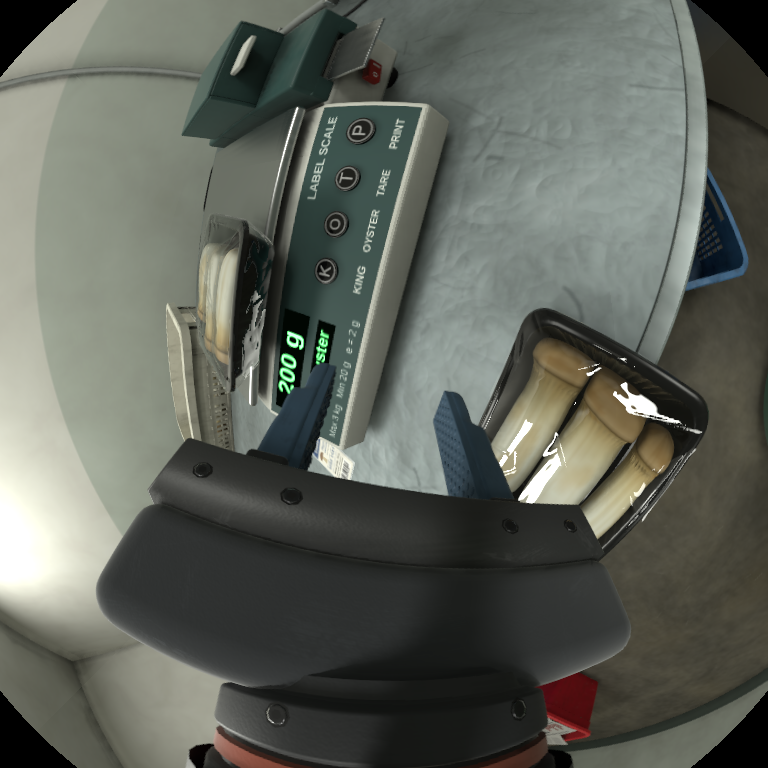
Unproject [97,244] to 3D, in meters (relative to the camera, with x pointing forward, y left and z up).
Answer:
(0.490, 0.816, 0.397)

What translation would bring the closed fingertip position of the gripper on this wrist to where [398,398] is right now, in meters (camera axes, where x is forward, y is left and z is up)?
(0.115, -0.012, -0.008)

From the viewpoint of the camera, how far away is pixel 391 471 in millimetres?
292

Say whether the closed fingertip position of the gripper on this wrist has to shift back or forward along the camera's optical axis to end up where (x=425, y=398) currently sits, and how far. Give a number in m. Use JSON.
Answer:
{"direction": "forward", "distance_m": 0.094}

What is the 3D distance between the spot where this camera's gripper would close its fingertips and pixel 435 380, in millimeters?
93

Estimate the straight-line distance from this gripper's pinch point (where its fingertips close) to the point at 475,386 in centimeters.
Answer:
8.9

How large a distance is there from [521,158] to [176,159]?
37.18 inches

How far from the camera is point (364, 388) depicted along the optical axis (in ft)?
0.817

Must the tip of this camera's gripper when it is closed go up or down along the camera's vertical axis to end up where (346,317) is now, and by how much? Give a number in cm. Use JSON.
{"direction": "up", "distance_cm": 5.6}

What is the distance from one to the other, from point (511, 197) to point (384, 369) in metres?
0.181

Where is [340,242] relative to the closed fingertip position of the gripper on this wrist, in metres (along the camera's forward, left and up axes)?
(0.049, 0.034, 0.111)

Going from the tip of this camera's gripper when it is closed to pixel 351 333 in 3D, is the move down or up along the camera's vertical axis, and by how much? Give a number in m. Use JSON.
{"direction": "up", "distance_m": 0.044}

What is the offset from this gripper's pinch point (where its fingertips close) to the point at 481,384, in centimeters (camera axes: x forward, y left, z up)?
(5.6, -7.0, 0.5)

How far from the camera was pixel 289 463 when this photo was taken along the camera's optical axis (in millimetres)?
81

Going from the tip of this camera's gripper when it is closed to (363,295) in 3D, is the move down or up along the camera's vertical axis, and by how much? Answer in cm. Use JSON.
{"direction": "up", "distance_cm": 7.0}

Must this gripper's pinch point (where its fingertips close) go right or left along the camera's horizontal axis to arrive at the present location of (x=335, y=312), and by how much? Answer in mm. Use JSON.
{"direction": "left", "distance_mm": 39}

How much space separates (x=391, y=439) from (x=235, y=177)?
0.336 meters

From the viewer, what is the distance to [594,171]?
11.7cm

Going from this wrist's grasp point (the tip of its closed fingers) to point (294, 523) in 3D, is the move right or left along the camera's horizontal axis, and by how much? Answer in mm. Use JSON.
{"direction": "left", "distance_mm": 19}

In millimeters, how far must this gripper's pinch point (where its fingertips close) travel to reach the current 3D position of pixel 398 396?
115
